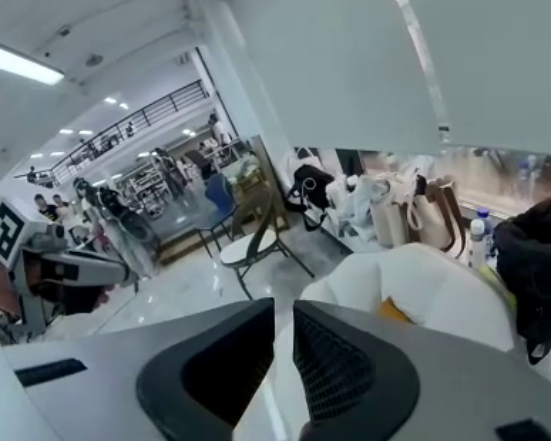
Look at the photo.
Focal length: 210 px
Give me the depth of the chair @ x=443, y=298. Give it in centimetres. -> around 48.8 centimetres
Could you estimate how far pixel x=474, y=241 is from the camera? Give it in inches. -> around 20.4 inches
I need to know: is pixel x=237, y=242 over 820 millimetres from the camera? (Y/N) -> Y
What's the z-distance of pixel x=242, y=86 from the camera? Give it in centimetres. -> around 188.7 centimetres
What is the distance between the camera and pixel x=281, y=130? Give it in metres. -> around 2.094 metres
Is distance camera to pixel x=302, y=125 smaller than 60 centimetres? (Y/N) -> N
